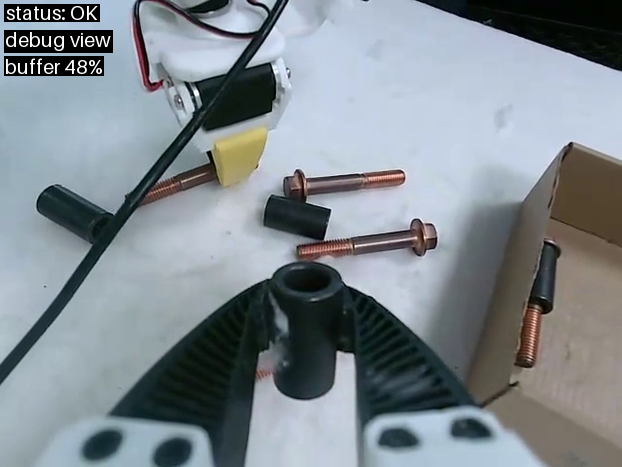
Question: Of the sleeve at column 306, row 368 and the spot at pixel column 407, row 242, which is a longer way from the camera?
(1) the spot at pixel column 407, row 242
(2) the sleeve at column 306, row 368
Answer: (1) the spot at pixel column 407, row 242

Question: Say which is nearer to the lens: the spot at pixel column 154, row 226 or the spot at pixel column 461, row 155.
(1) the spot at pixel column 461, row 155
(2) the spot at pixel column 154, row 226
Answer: (2) the spot at pixel column 154, row 226

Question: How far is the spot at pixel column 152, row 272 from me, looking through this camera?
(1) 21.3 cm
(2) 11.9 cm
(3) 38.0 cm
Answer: (1) 21.3 cm

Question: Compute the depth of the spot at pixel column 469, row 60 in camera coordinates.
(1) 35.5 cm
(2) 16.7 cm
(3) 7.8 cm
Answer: (1) 35.5 cm

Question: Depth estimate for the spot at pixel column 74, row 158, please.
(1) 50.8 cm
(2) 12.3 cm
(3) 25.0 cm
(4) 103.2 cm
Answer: (3) 25.0 cm

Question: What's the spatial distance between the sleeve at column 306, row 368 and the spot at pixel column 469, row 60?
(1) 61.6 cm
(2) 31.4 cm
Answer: (2) 31.4 cm

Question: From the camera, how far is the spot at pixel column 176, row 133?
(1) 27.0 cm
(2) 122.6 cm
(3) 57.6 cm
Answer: (1) 27.0 cm

